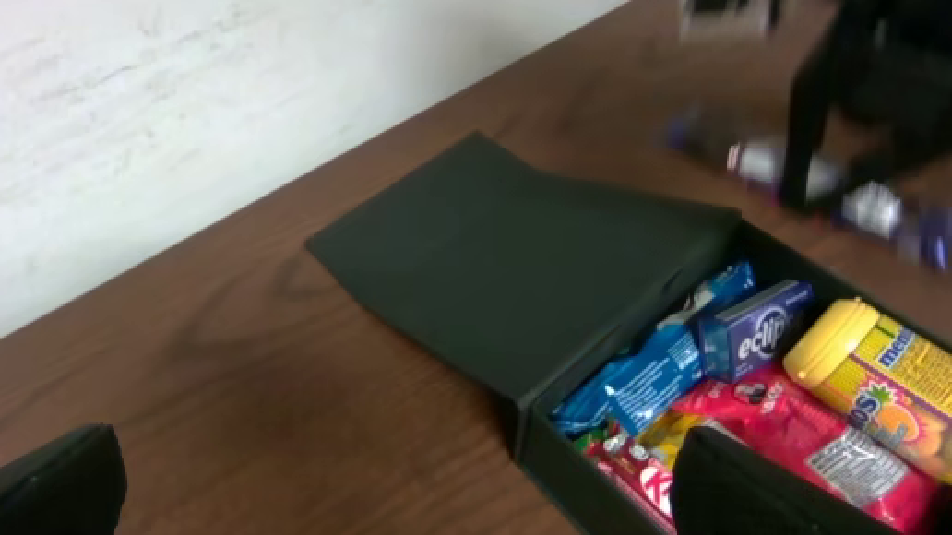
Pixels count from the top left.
If the robot shifts sideways to the camera's right, does it go toward or away from the blue packet at (639, 382)? toward
Told to pick the object farther left in the photo, which should the robot choose: the lid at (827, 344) or the blue packet at (639, 382)? the blue packet
If the gripper and the lid were listed in the camera's left-to-right order, would the lid come last? yes
